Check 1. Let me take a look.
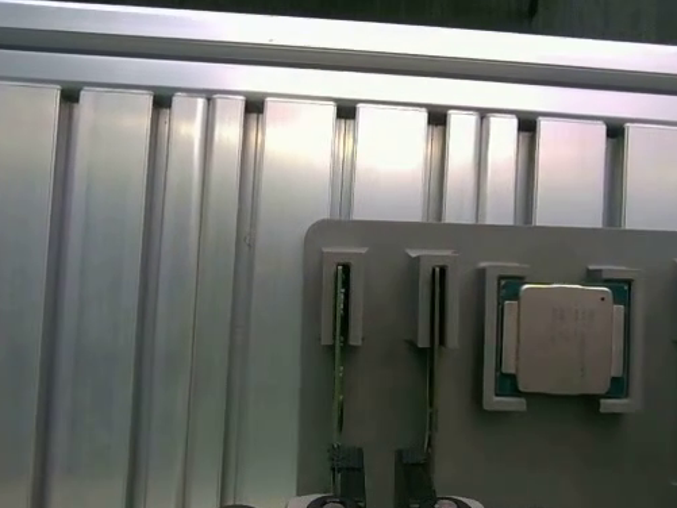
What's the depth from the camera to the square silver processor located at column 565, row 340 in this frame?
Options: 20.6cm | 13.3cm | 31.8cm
20.6cm
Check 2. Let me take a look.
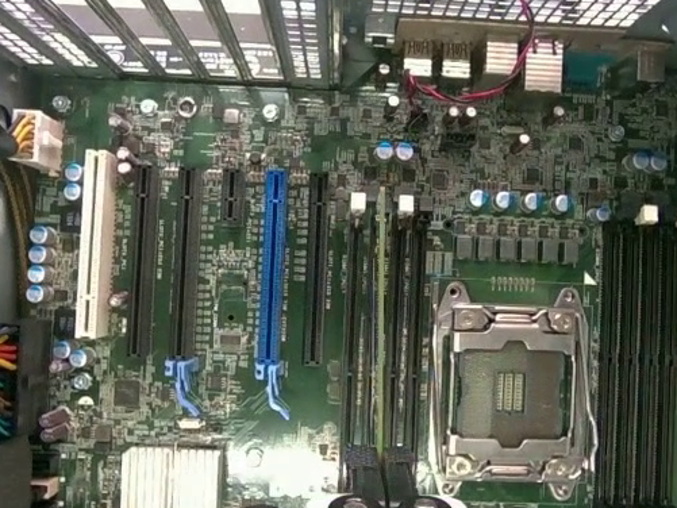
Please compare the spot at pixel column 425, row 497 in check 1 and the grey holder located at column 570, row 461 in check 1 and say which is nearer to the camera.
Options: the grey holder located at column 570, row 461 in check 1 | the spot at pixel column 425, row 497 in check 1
the spot at pixel column 425, row 497 in check 1
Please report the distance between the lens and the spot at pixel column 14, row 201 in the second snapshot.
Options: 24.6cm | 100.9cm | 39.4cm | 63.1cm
24.6cm
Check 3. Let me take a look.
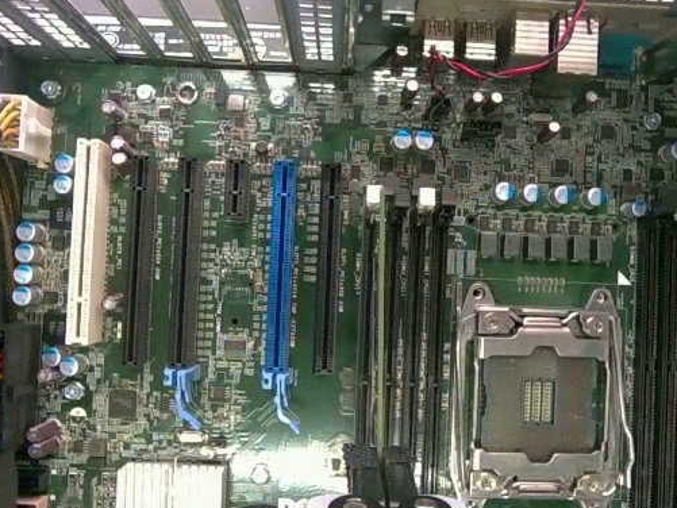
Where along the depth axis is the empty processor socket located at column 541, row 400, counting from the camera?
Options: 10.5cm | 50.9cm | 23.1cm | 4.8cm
23.1cm
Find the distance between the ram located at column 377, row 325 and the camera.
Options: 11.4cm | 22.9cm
22.9cm
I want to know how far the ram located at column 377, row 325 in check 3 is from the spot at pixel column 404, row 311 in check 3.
1.4cm.
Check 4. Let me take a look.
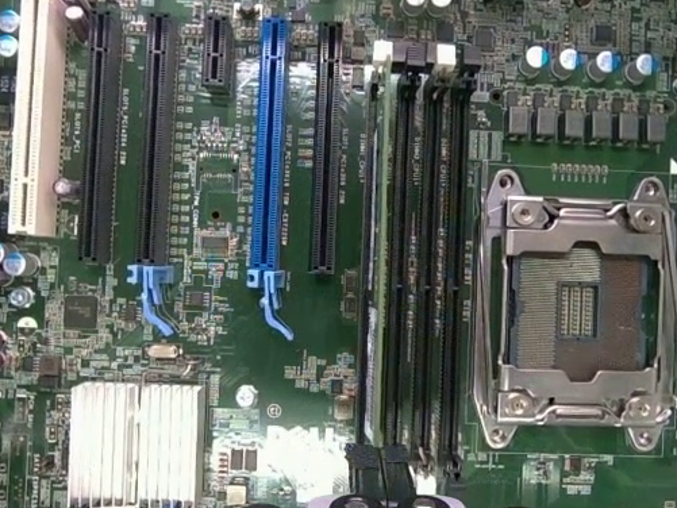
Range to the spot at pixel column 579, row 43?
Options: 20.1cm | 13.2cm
20.1cm
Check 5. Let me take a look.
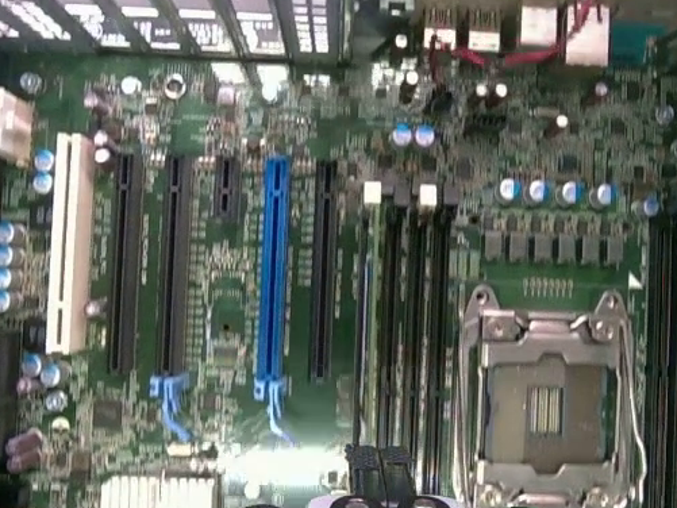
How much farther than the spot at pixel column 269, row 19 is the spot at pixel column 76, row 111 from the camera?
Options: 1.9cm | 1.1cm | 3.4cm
3.4cm
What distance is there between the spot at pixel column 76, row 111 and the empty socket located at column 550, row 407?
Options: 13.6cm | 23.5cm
23.5cm
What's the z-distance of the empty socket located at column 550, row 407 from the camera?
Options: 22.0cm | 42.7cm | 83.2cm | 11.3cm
22.0cm
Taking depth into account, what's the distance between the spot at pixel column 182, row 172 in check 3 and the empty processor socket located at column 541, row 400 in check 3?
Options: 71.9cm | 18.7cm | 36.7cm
18.7cm
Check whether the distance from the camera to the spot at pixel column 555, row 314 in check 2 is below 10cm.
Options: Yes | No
No
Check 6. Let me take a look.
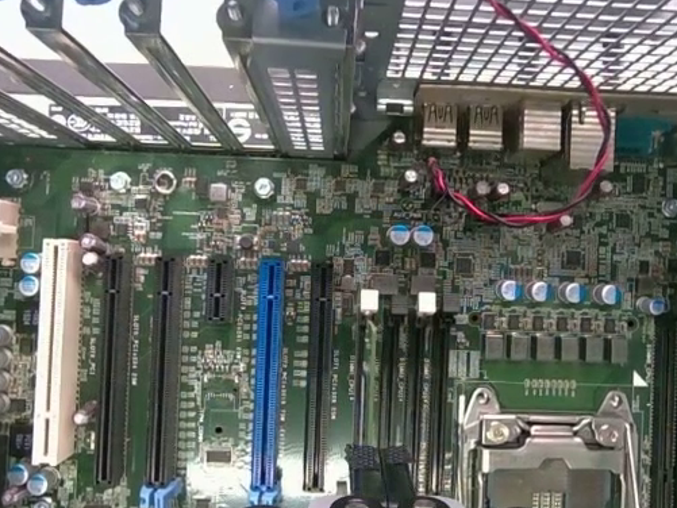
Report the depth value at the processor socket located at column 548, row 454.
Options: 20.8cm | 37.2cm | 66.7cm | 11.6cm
20.8cm
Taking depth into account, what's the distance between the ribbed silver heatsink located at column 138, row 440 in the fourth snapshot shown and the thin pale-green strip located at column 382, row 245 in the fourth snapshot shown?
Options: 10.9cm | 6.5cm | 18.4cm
10.9cm
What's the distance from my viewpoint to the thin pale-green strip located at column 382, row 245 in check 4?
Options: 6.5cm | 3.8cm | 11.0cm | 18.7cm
18.7cm
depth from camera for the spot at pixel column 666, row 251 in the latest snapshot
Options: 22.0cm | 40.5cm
22.0cm
